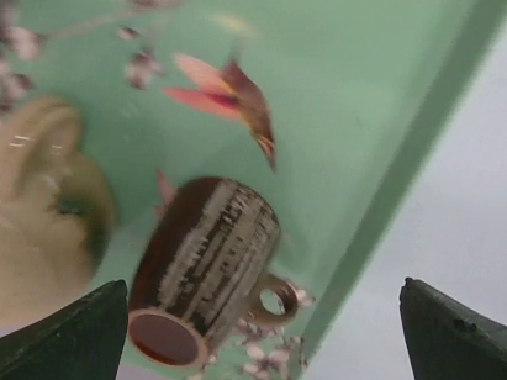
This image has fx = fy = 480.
**Question:** Which is horizontally closer to the left edge of the image, the beige mug at (4, 223) or the reddish-brown mug at (201, 276)?
**Answer:** the beige mug

**Question:** Split the photo with one vertical cut so the beige mug at (4, 223) and the reddish-brown mug at (201, 276) land in different parts: is the beige mug at (4, 223) in the left or right part?
**Answer:** left

**Question:** If someone blew on the green tray at (360, 63) from the side facing away from the middle of the photo, which way would it drift in the image, left or right?
**Answer:** left

